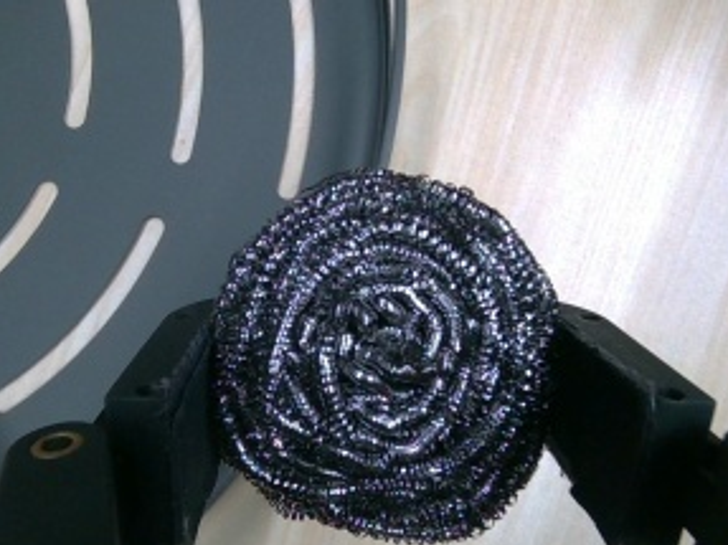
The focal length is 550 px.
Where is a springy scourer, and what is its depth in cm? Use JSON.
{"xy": [386, 307], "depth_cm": 8.4}
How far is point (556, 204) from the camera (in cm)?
19.9
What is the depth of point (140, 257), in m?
0.195
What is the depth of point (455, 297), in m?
0.085
